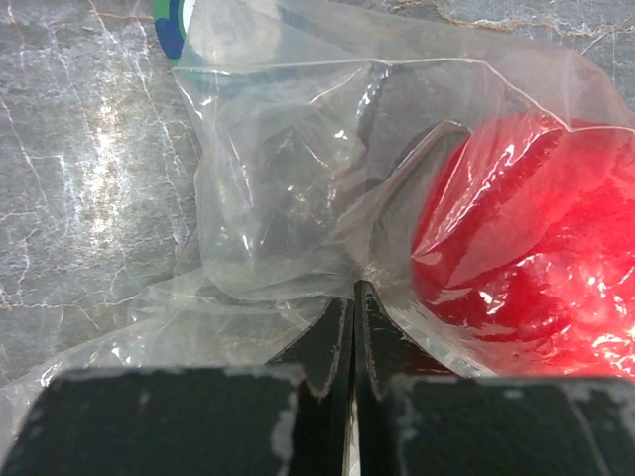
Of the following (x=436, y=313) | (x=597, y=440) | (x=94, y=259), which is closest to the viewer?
(x=597, y=440)

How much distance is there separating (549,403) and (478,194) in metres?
0.080

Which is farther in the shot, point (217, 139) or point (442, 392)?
point (217, 139)

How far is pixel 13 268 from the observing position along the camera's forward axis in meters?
0.128

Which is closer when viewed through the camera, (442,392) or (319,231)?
(442,392)

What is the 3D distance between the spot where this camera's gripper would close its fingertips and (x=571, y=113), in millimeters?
105

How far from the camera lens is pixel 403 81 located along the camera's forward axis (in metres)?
0.134

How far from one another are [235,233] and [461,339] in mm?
74

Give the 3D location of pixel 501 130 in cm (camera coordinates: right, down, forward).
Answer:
(4.7, -2.8, 10.6)

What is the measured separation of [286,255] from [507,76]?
0.096 m

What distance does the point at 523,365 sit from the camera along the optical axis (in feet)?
0.338

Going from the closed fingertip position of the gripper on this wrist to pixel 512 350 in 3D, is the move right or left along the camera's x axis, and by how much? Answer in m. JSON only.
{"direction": "right", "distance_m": 0.035}

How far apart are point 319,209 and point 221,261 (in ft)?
0.113

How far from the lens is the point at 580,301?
9.5 centimetres

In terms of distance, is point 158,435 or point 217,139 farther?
point 217,139

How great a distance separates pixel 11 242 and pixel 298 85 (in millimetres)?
91

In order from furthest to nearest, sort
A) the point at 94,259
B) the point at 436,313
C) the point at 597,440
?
the point at 94,259, the point at 436,313, the point at 597,440

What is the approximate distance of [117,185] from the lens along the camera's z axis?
12.7cm

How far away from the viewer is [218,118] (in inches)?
4.98

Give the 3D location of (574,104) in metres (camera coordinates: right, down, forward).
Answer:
(0.096, -0.050, 0.151)

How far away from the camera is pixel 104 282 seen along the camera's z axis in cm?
13.4

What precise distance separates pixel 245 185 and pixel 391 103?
0.172 feet

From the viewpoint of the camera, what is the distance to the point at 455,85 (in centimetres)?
13.7

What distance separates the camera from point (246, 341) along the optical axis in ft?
0.477

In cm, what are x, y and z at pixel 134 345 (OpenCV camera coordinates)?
(-5.7, 3.4, 14.0)

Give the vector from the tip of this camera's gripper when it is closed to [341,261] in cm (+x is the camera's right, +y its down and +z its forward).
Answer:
(-0.5, -1.1, -0.8)

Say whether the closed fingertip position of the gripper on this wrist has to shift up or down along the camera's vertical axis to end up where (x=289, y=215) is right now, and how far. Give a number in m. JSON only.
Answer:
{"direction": "up", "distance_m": 0.026}
